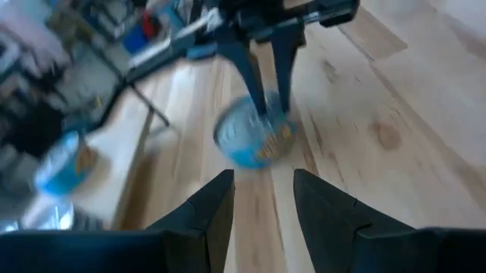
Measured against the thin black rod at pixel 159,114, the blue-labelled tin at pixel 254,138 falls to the right in the image.
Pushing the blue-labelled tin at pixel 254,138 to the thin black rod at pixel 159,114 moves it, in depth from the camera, farther
